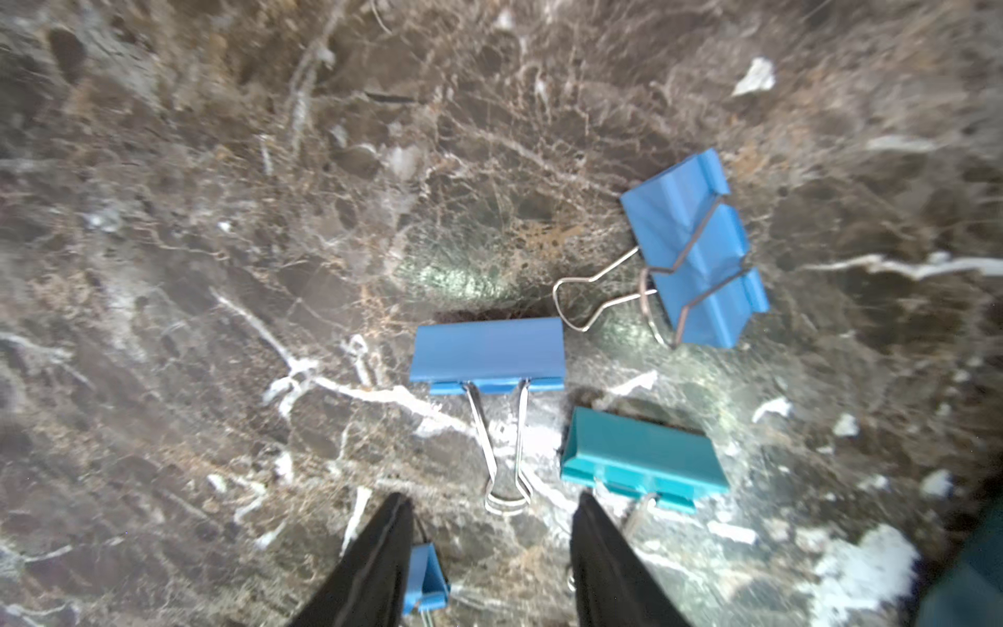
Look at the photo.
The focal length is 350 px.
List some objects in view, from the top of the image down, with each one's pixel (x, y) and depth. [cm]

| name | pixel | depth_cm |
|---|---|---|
| blue binder clip | [694, 246] | 9.8 |
| blue binder clip | [470, 359] | 11.3 |
| blue binder clip | [636, 459] | 11.8 |
| blue binder clip | [427, 590] | 15.8 |

